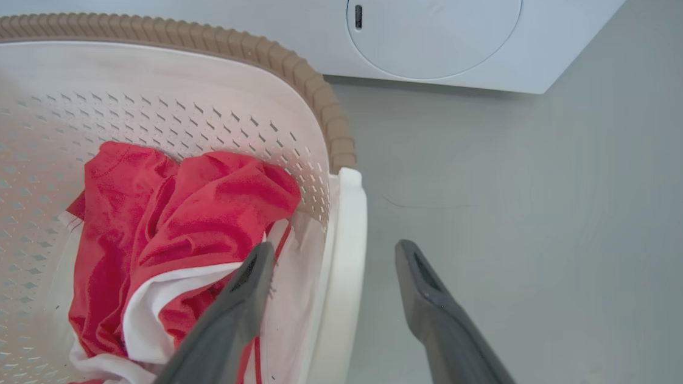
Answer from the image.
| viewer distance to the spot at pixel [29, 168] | 0.22 meters |
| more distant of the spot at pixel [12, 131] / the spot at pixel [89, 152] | the spot at pixel [89, 152] |
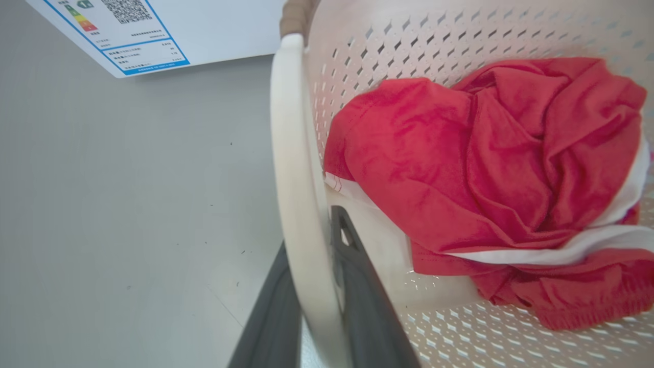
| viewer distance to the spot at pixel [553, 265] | 0.17 meters |
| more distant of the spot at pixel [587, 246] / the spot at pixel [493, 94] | the spot at pixel [493, 94] |
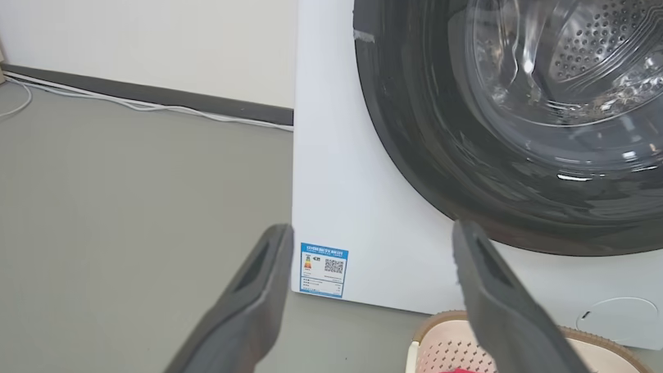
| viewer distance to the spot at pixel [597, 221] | 0.47 meters |
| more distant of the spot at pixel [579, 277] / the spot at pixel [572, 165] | the spot at pixel [579, 277] |
